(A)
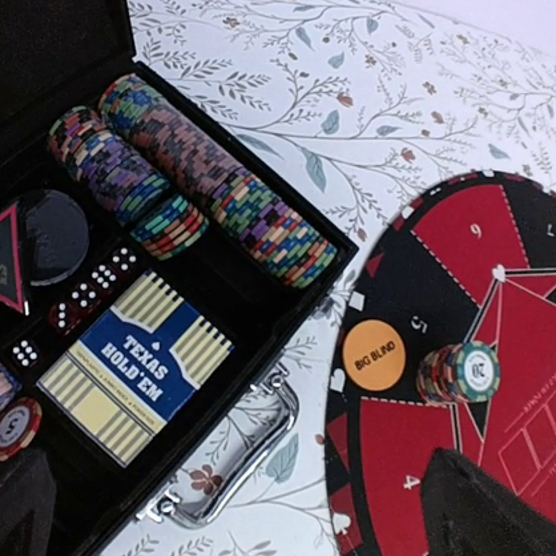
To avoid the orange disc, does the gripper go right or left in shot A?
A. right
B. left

B. left

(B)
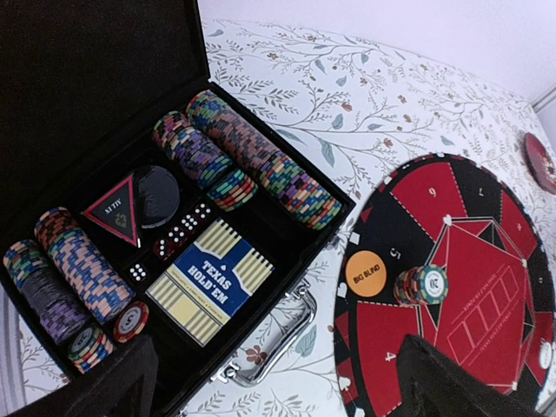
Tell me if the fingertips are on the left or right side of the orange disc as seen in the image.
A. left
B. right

A. left

